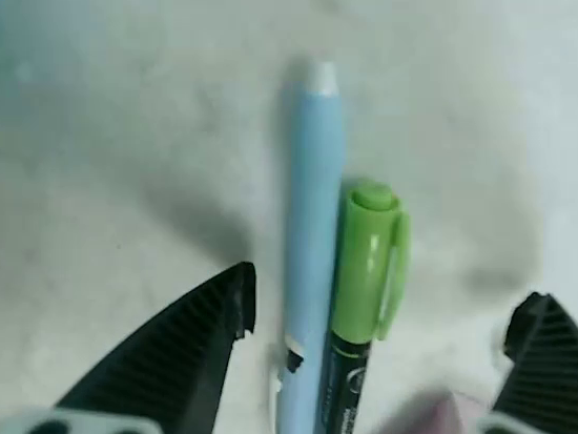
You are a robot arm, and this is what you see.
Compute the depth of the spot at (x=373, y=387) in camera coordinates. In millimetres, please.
161 mm
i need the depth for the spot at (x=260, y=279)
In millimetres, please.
141 mm
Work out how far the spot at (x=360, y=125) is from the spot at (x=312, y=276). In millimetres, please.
43 mm
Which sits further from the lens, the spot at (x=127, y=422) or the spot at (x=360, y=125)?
the spot at (x=360, y=125)
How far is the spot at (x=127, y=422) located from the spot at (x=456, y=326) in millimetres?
103 mm
